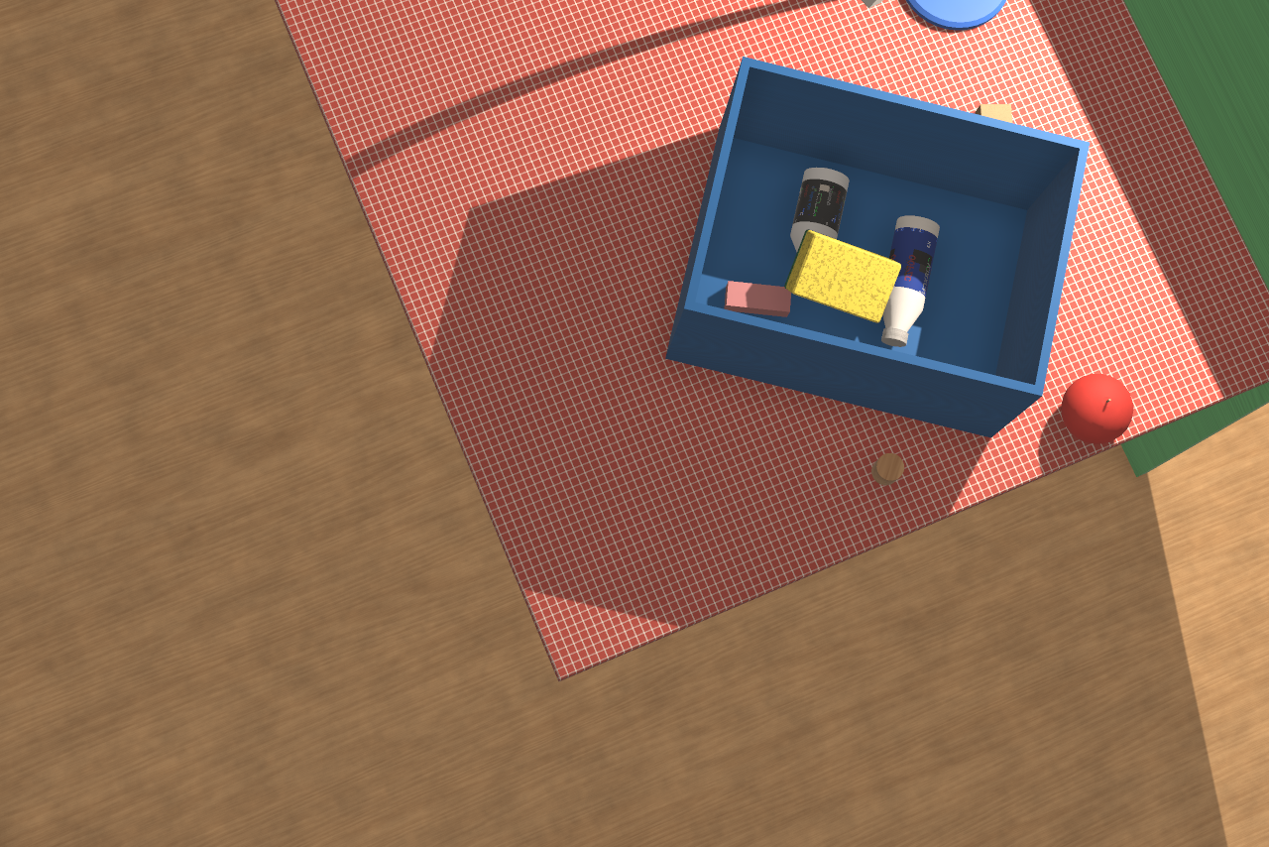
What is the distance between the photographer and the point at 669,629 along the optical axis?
2286mm

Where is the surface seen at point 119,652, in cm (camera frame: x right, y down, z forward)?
(-77.6, 34.5, 299.1)

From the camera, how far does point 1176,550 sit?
3.152m

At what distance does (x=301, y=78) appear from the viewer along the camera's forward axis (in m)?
3.208

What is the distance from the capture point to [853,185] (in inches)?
95.13

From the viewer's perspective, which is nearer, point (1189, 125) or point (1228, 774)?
point (1189, 125)

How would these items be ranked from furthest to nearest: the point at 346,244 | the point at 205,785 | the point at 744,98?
the point at 346,244 > the point at 205,785 > the point at 744,98

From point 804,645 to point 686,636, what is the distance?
18.4 centimetres

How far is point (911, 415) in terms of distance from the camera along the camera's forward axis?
2347 millimetres

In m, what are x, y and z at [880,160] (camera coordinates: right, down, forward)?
(0.295, -0.316, 2.380)

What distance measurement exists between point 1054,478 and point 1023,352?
0.954 metres

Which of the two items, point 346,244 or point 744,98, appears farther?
point 346,244

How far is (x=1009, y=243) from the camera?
7.926 feet

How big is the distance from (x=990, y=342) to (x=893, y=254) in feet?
0.528

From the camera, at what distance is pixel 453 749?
2999mm

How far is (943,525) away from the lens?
3.132 m

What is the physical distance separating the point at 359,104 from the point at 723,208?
456 millimetres
